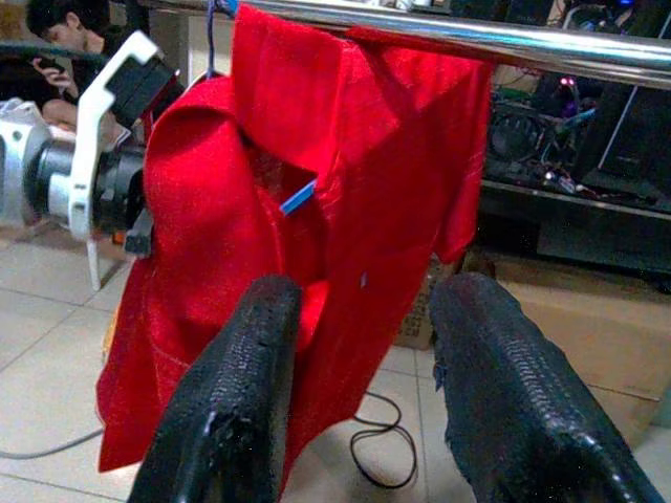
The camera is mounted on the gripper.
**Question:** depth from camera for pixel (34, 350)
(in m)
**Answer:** 1.100

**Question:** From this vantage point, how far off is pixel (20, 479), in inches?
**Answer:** 32.0

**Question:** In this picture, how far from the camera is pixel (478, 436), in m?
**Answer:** 0.073

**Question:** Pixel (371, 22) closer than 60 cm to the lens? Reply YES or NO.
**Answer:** YES.

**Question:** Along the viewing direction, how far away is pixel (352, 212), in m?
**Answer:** 0.309

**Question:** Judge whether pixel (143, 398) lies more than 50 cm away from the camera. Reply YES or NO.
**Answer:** NO.

